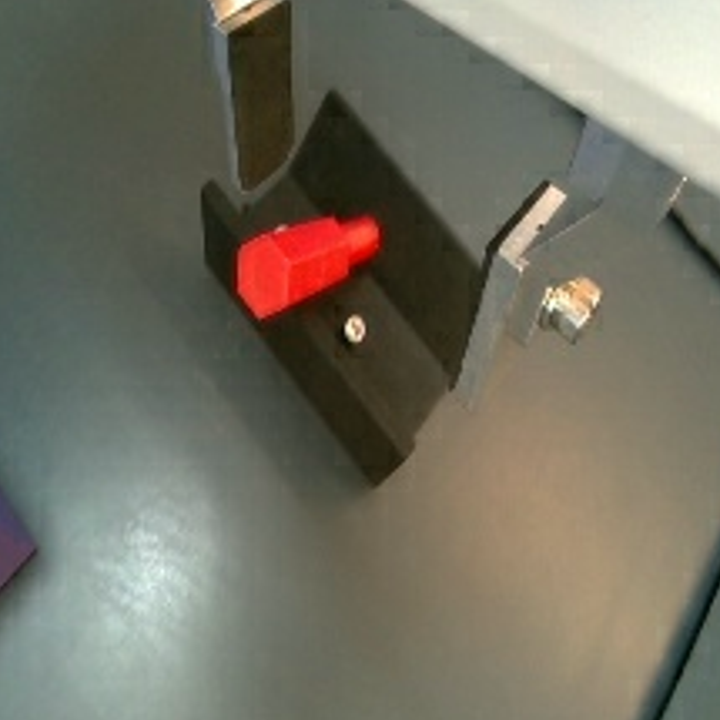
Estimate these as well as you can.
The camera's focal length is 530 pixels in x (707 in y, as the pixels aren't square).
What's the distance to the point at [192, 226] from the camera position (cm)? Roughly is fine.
About 26 centimeters
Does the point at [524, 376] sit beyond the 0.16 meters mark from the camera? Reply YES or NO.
YES
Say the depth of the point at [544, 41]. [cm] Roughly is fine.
About 7 centimeters
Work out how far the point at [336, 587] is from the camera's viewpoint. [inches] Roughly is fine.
About 9 inches
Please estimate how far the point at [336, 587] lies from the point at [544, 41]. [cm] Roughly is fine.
About 20 centimeters
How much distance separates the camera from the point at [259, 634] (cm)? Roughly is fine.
About 22 centimeters
